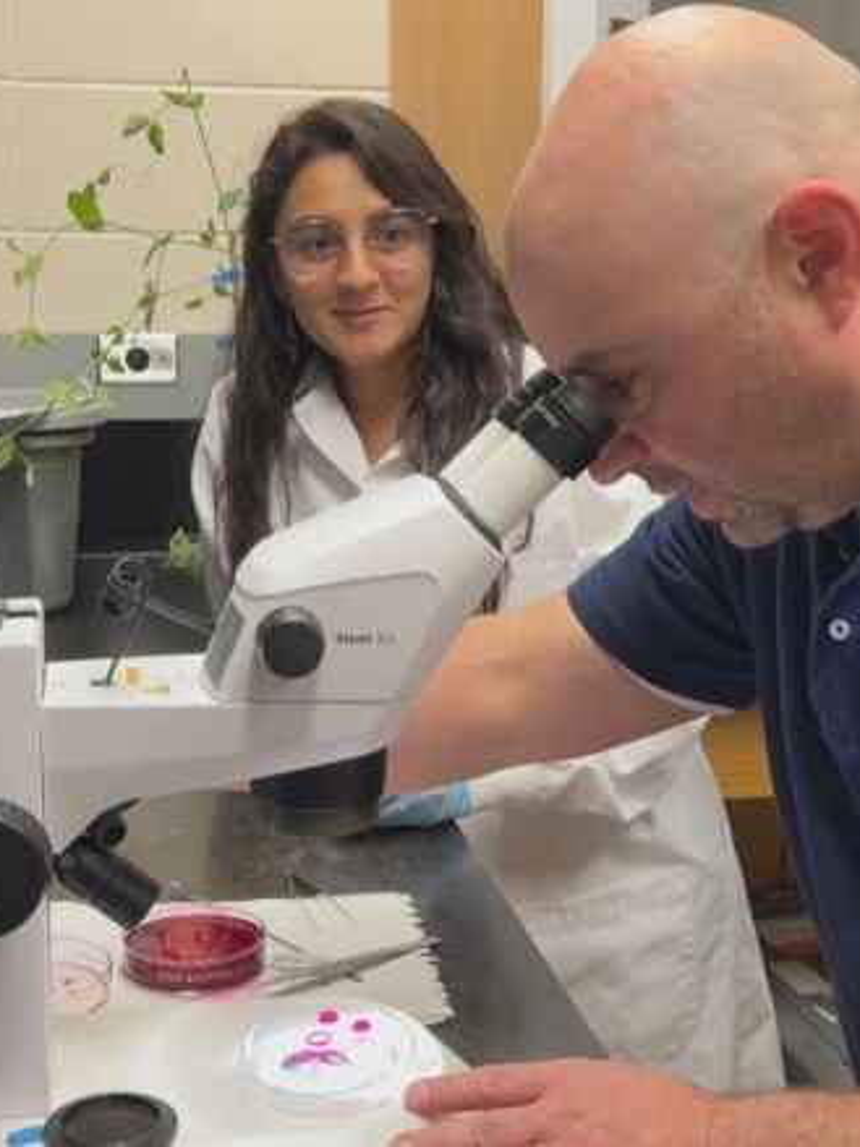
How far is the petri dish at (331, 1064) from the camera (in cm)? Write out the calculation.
Endpoints: (238, 1057), (446, 1052)
True span ≈ 13.4 cm
Span in the image = √((446 − 238)² + (1057 − 1052)²) = 208 px
Focal length ≈ 1550 px
Depth = focal length × true span / span in the image = 1550 × 13.4 / 208 = 99.9 cm
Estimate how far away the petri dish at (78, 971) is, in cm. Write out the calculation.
Endpoints: (81, 938), (81, 1015)
True span ≈ 5.7 cm
Span in the image = 1015 − 938 = 77 px
Depth = focal length × true span / span in the image = 1550 × 5.7 / 77 = 114.7 cm
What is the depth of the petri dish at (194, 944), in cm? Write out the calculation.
Endpoints: (122, 948), (267, 948)
True span ≈ 11.0 cm
Span in the image = 267 − 122 = 145 px
Depth = focal length × true span / span in the image = 1550 × 11.0 / 145 = 117.6 cm
